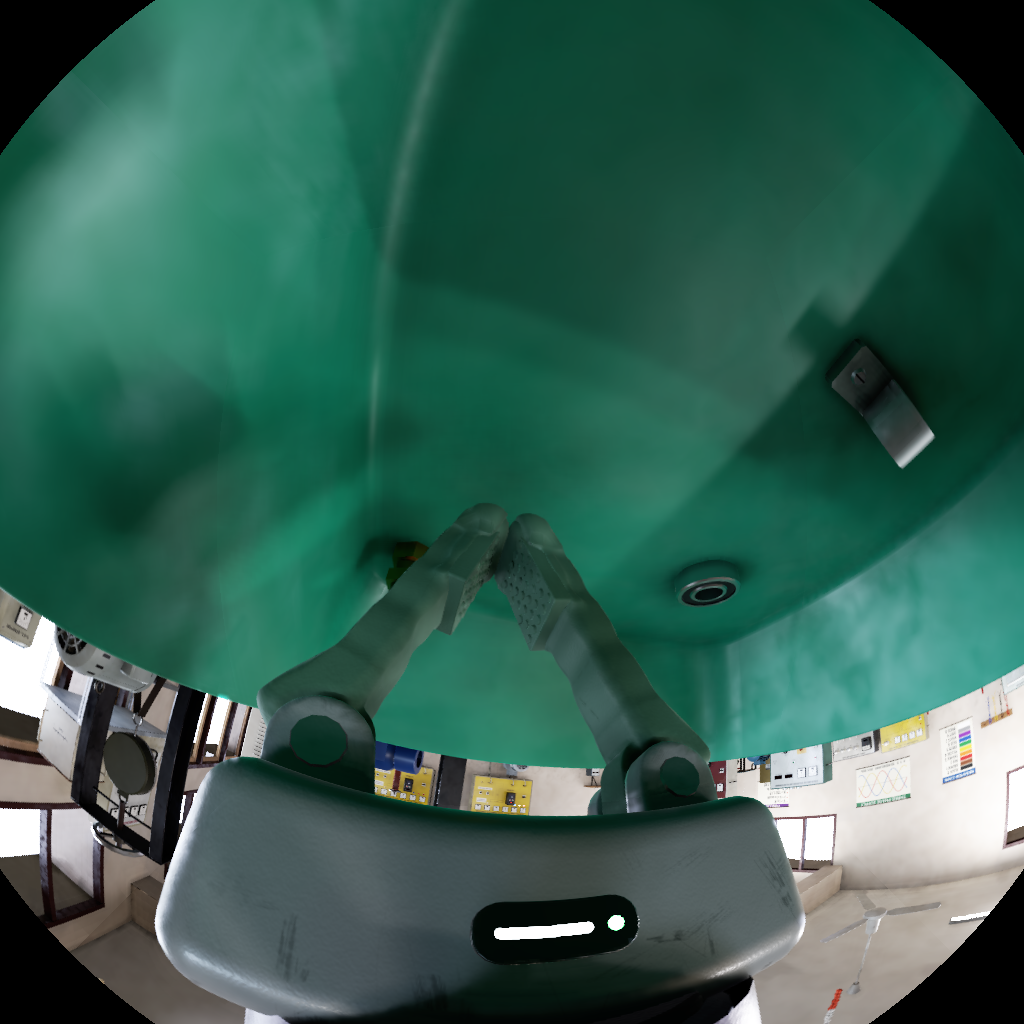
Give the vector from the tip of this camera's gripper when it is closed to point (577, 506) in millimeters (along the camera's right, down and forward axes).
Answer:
(33, -13, 29)

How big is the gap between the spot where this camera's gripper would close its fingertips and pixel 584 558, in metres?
0.078

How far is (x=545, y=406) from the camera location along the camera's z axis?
0.404 ft

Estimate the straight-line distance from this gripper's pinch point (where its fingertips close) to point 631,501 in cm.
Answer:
6.1

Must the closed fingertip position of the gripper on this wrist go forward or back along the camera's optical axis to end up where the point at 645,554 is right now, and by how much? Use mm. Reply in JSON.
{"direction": "forward", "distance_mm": 54}

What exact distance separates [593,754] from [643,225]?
31.7 cm

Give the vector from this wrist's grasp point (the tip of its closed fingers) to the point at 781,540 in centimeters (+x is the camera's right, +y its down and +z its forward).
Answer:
(14.8, 0.5, 3.0)

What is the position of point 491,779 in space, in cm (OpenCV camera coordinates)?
(-31.1, 406.5, 471.4)

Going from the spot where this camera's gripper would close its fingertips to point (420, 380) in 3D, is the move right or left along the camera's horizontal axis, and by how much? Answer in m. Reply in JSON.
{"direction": "left", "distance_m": 0.027}

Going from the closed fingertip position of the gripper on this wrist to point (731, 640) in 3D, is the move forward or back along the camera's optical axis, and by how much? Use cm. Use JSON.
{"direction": "forward", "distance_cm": 14.8}

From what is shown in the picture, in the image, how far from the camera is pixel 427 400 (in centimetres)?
12.6

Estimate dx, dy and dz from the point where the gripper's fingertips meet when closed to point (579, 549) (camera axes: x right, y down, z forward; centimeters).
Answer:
(3.9, 0.9, 5.7)

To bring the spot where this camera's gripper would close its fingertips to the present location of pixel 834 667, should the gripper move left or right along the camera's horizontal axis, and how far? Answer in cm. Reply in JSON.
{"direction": "right", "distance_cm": 23.4}

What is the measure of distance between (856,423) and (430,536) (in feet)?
0.687

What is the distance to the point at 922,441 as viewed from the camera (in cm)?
6.8

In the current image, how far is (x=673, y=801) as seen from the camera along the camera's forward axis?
0.161 ft

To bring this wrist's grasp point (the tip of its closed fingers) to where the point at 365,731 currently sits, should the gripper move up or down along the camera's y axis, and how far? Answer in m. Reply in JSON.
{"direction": "down", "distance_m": 0.024}

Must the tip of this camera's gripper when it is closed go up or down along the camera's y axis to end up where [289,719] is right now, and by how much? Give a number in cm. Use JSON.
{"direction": "down", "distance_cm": 2.2}

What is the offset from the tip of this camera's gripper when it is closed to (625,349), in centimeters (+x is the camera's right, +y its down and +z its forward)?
(3.8, -5.9, -3.4)

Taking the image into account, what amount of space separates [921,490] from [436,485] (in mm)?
259
